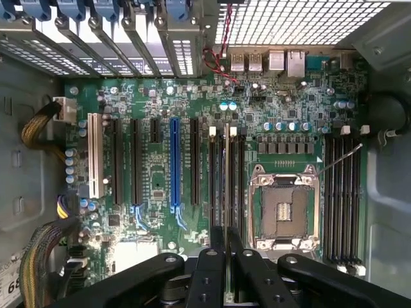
1. How far is the end latches at (212,131) from the processor socket at (282,205)? Reply in plain English.
I'd say 11 cm.
2. depth from camera for the end latches at (212,131)
Reply in plain English.
That's 25 cm.
3. How far from the camera would you say the processor socket at (282,205) is? Reply in plain English.
27 cm.
4. Is pixel (319,154) or pixel (30,38) the nearer one? Reply in plain English.
That's pixel (30,38).
5. Pixel (80,95) closer than 40 cm to the lens? (Y/N)
Y
6. Pixel (25,43) is how far from pixel (61,144)? Reply in plain English.
11 cm
7. How far is pixel (76,219) from where the picture was taken? Reply in plain English.
It's 22 cm away.
